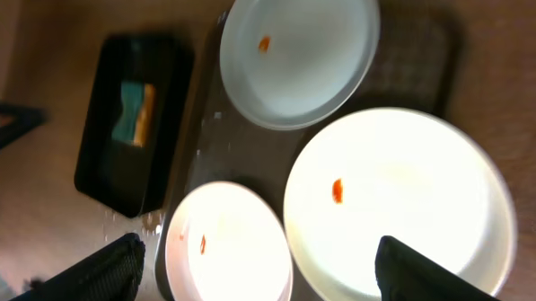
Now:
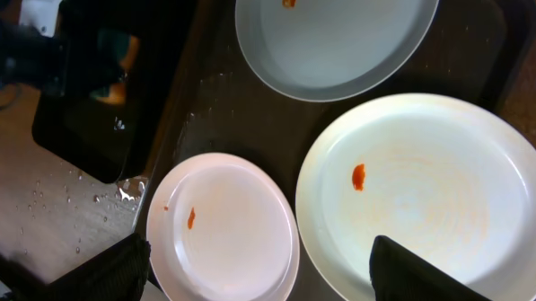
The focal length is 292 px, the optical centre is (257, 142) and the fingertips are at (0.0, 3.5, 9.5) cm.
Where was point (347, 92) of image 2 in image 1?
[318, 116]
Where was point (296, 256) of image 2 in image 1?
[291, 273]
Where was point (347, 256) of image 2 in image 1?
[337, 268]
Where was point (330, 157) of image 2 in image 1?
[311, 173]
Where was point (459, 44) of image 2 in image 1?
[407, 61]
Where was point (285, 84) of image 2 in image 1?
[267, 116]
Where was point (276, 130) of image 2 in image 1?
[265, 157]
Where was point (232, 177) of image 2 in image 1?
[235, 204]
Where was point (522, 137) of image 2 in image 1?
[469, 137]
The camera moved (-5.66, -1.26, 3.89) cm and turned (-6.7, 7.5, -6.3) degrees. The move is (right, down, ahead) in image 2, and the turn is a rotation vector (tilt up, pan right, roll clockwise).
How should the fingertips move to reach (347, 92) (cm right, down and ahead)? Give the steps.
Match in image 1: (318, 116)
Lens distortion: small
With the camera's turn undone = (318, 116) rotated by (6.7, -7.5, 6.3) degrees = (284, 87)
Shift in x = 284 − 347 = -63 px
Pixels from centre = 284 − 257 = 27 px
Depth = (focal length × move right − pixels from centre × move ahead) / shift = (292 × (-5.66) − 27 × 3.89) / (-63) = (-1652.72 − 105.03) / (-63) = -1757.75 / (-63) = 27.9 cm
Right of the camera = (x − centre x) × depth / focal length = (347 − 257) × 27.9 / 292 = 8.6 cm
Down from the camera = (y − centre y) × depth / focal length = (92 − 142) × 27.9 / 292 = -4.8 cm
Offset = (right, down, depth) − fingertips = (8.6, -4.8, 27.9) − (0.0, 3.5, 9.5) = (8.6, -8.3, 18.4) cm
If I closed now, would that point be between the fingertips? no
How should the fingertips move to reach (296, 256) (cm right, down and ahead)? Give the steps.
Match in image 1: (291, 273)
Lens distortion: small
With the camera's turn undone = (291, 273) rotated by (6.7, -7.5, 6.3) degrees = (240, 234)
Shift in x = 240 − 296 = -56 px
Pixels from centre = 240 − 257 = -17 px
Depth = (focal length × move right − pixels from centre × move ahead) / shift = (292 × (-5.66) − (-17) × 3.89) / (-56) = (-1652.72 − (-66.13)) / (-56) = -1586.59 / (-56) = 28.3 cm
Right of the camera = (x − centre x) × depth / focal length = (296 − 257) × 28.3 / 292 = 3.8 cm
Down from the camera = (y − centre y) × depth / focal length = (256 − 142) × 28.3 / 292 = 11.0 cm
Offset = (right, down, depth) − fingertips = (3.8, 11.0, 28.3) − (0.0, 3.5, 9.5) = (3.8, 7.5, 18.8) cm
If I closed now, would that point be between the fingertips? no
